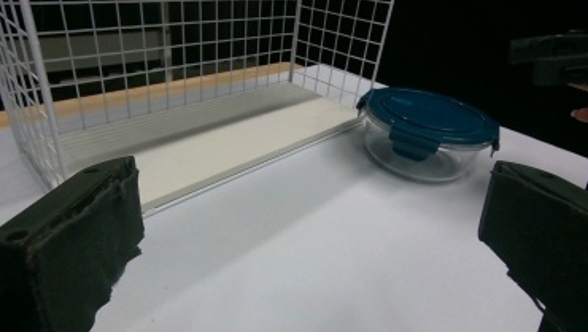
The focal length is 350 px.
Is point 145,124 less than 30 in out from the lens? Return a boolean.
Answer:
true
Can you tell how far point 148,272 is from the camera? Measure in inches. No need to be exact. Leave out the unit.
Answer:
10
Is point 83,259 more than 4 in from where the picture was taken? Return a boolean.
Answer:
false
